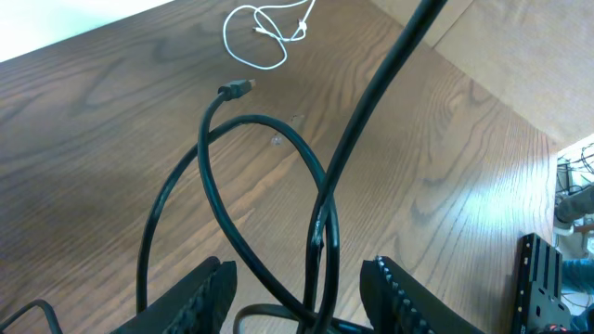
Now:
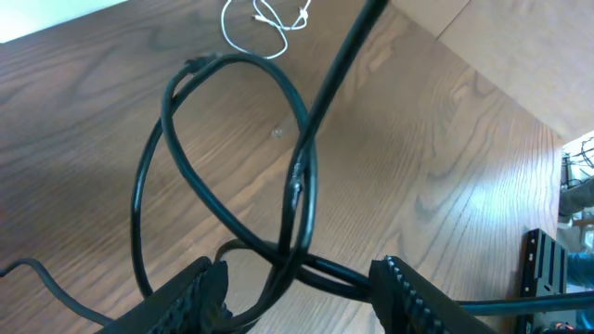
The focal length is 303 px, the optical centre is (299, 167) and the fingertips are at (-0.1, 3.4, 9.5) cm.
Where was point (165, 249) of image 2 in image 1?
[169, 251]
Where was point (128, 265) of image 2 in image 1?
[133, 270]
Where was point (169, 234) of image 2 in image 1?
[173, 237]
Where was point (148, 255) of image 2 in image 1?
[153, 257]
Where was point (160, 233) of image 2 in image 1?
[164, 236]
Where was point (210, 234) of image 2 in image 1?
[211, 237]
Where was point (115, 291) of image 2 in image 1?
[122, 291]
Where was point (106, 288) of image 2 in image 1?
[114, 287]
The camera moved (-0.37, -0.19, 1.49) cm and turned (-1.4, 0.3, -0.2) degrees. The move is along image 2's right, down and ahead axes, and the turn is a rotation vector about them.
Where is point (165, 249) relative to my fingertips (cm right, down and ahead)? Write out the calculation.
In image 1: (169, 251)
Lens distortion: small
With the camera's turn undone = (169, 251) rotated by (1.4, -0.3, 0.2) degrees = (168, 243)
Shift in y = 243 - 249 = -6 px, too small to triangulate
Depth ~ 31.3 cm
Right of the camera = (x - centre x) * depth / focal length = (165 - 299) * 31.3 / 303 = -13.8 cm
Down from the camera = (y - centre y) * depth / focal length = (249 - 167) * 31.3 / 303 = 8.5 cm
Offset = (right, down, depth) - fingertips = (-13.8, 8.5, 31.3) - (-0.1, 3.4, 9.5) = (-13.7, 5.1, 21.8) cm
Between the fingers? no
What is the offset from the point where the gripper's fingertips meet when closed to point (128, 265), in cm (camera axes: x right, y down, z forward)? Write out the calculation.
In image 1: (133, 270)
Lens distortion: small
With the camera's turn undone = (133, 270) rotated by (1.4, -0.3, 0.2) degrees = (132, 262)
Shift in x = 132 - 128 = 4 px, too small to triangulate
Depth ~ 29.4 cm
Right of the camera ~ -16.8 cm
Down from the camera ~ 9.7 cm
Offset = (right, down, depth) - fingertips = (-16.8, 9.7, 29.4) - (-0.1, 3.4, 9.5) = (-16.7, 6.3, 19.9) cm
Between the fingers? no
